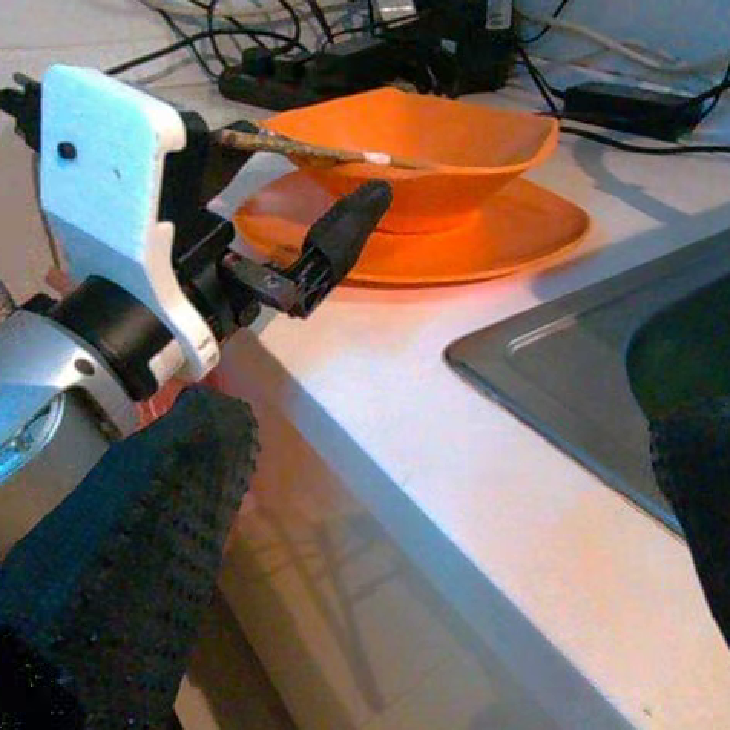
Please, the length of the power adapter at (661, 115), in cm? -> 13.4 centimetres.
